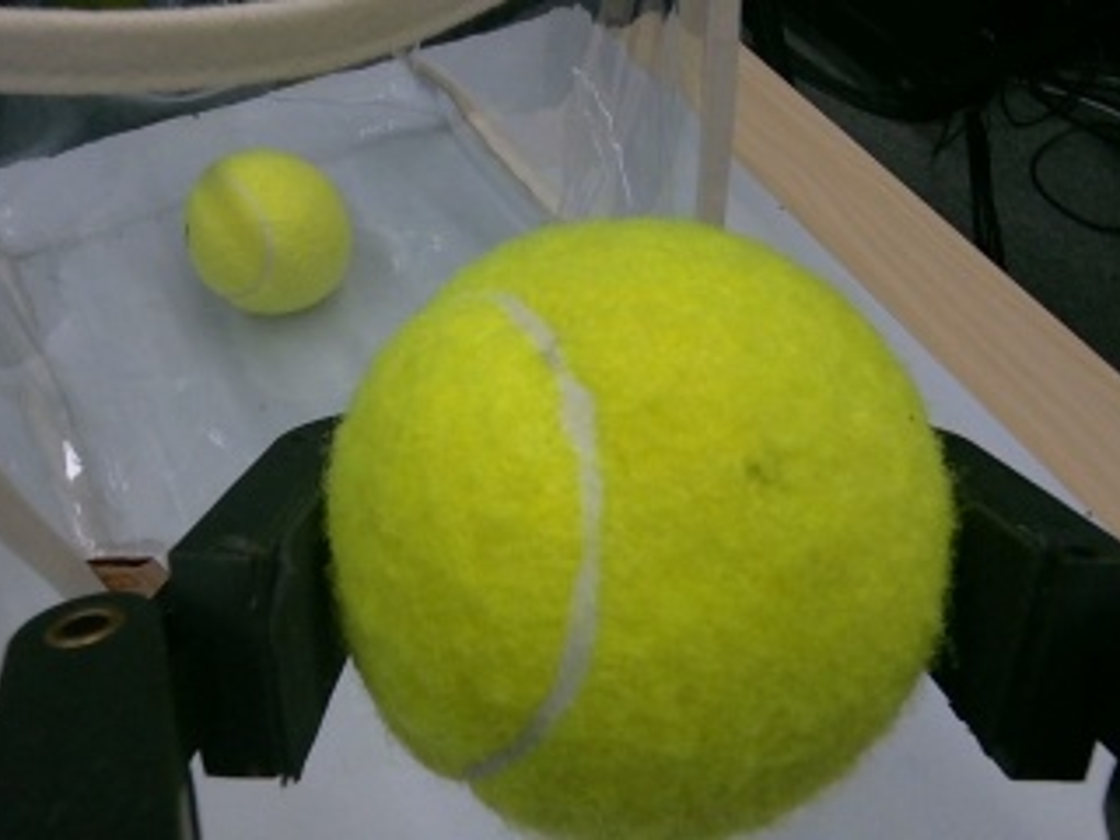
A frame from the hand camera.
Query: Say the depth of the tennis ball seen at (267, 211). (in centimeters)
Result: 29.2
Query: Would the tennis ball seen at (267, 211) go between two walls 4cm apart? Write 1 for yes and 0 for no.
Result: 0
